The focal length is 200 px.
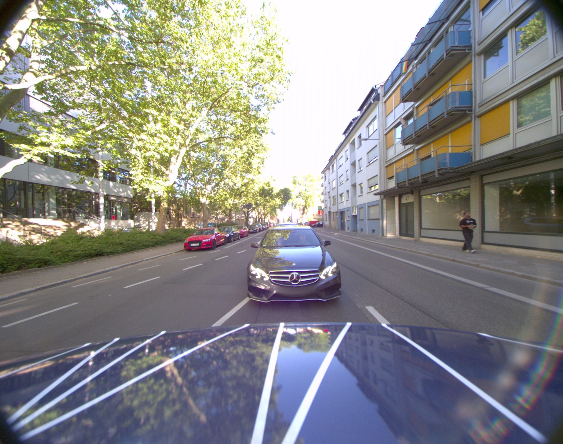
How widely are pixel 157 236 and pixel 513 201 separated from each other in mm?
23817

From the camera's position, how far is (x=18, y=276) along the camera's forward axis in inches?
251

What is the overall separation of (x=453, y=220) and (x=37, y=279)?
20136 millimetres

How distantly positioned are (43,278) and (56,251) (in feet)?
7.62

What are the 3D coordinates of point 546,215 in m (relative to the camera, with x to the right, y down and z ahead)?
(16.88, -0.58, 12.66)

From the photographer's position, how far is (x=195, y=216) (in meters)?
53.1

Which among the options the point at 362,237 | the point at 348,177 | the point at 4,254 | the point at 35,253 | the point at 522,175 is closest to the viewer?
the point at 4,254

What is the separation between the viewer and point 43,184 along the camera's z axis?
17633 millimetres

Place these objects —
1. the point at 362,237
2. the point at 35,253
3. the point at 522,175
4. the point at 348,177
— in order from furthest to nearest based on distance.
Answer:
the point at 348,177
the point at 362,237
the point at 35,253
the point at 522,175

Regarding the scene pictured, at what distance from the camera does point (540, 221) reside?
41.6 feet

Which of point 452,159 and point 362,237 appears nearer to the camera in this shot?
point 452,159

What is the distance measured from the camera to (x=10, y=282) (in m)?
6.10

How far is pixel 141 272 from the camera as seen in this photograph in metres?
7.60

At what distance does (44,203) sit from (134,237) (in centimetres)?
1327

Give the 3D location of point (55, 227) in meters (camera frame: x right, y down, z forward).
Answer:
(-16.26, 0.25, 14.16)

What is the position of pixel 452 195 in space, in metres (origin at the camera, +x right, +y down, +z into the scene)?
(10.20, -1.72, 11.88)

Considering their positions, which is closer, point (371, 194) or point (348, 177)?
point (371, 194)

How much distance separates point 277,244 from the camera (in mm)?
5666

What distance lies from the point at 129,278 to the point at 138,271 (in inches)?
39.0

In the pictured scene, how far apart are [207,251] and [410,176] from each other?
43.1ft

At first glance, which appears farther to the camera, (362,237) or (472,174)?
(362,237)

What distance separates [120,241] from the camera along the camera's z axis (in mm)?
11138

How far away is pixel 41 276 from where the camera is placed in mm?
6790
